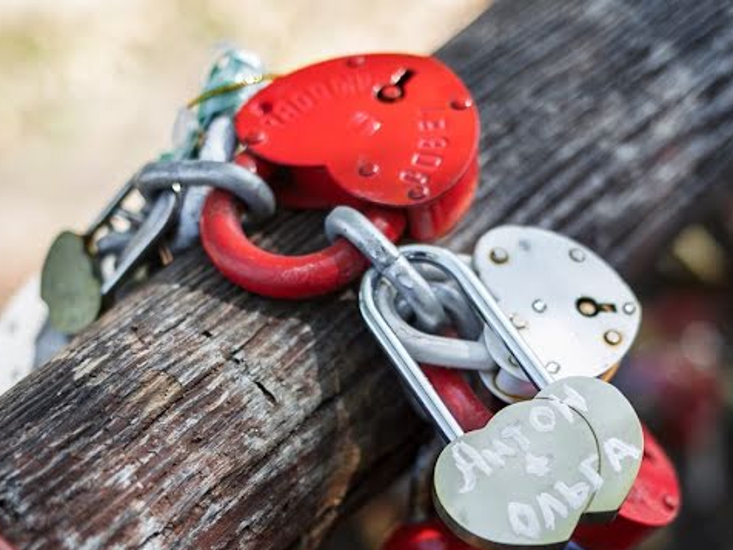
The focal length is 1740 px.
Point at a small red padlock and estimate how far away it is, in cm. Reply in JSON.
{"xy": [348, 162], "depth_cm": 50.4}
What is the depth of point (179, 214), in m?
0.515
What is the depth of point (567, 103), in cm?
57.5
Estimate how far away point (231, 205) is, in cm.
50.7
